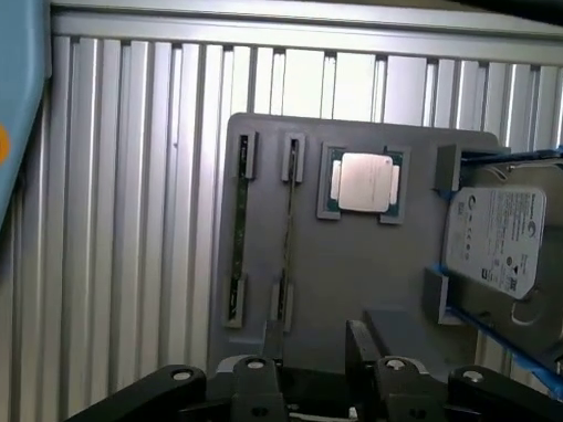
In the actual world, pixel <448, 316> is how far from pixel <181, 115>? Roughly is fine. They're about 10 inches apart.
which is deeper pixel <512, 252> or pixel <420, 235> Pixel <420, 235>.
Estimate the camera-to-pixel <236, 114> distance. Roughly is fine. About 13 inches from the camera.
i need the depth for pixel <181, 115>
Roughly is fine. Its depth is about 13 inches.
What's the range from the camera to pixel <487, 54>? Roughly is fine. It's about 13 inches away.
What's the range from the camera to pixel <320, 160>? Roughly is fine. Somewhere near 13 inches.
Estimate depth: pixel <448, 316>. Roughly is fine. Estimated at 12 inches.
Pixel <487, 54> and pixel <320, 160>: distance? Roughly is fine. Best guess: 6 inches.
